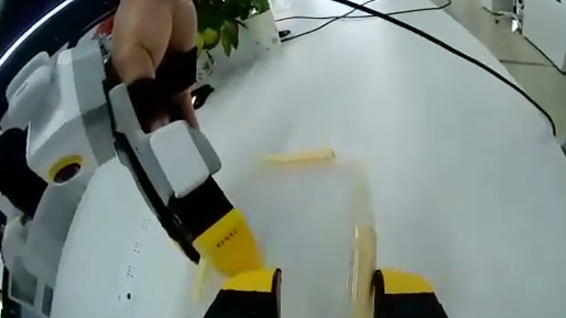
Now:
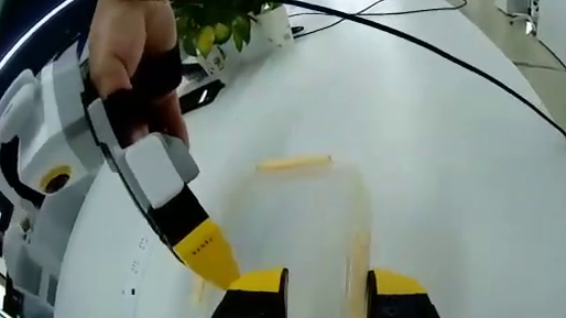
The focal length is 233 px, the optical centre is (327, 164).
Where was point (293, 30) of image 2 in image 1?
[280, 34]
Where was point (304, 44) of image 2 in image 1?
[292, 47]
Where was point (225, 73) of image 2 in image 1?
[214, 77]
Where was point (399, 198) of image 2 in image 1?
[396, 192]
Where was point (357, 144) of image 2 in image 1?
[351, 142]
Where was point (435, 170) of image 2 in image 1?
[430, 163]
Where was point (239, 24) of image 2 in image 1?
[227, 29]
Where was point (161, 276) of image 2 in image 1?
[158, 284]
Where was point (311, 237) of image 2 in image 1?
[310, 235]
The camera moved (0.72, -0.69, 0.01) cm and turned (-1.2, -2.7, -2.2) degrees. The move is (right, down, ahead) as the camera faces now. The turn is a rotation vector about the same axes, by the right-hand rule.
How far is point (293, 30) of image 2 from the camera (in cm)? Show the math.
In image 1: (280, 34)
Lens distortion: too large to triangulate
Depth ≈ 57.8 cm
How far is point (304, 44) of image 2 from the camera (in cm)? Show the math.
In image 1: (292, 47)
Lens distortion: too large to triangulate
Depth ≈ 50.4 cm
